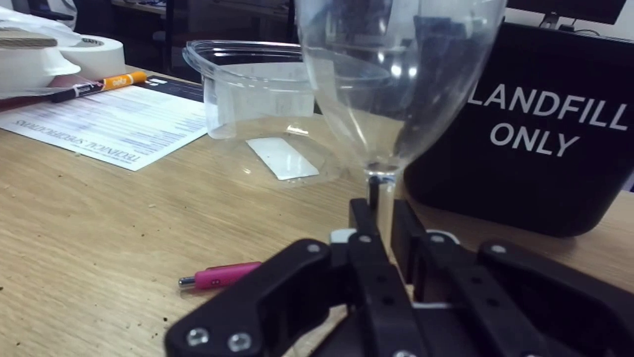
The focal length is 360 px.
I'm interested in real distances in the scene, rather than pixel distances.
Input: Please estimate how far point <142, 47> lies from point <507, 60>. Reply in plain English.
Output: Roughly 2825 millimeters.
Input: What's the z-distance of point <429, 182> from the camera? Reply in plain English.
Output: Roughly 340 millimeters.
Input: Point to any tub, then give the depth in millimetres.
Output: <262, 96>, 300 millimeters
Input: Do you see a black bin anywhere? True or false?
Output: true
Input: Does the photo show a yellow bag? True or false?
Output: false
